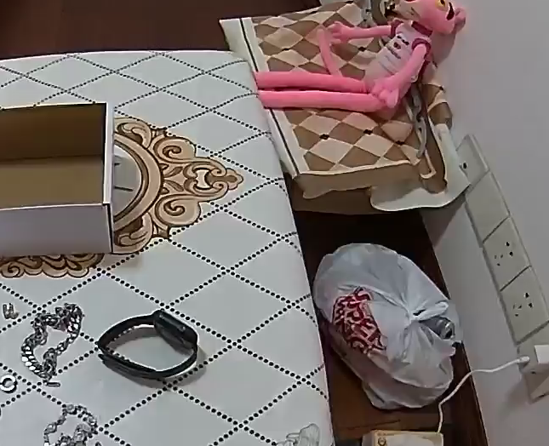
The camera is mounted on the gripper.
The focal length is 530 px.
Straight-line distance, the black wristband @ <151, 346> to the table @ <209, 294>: 2.7 inches.
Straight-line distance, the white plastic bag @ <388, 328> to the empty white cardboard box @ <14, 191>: 21.9 inches.
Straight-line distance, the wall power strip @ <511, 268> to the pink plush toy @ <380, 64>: 16.9 inches.
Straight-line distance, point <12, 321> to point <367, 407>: 26.1 inches.
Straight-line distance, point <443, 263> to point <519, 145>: 11.8 inches.
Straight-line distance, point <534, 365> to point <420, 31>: 23.4 inches.
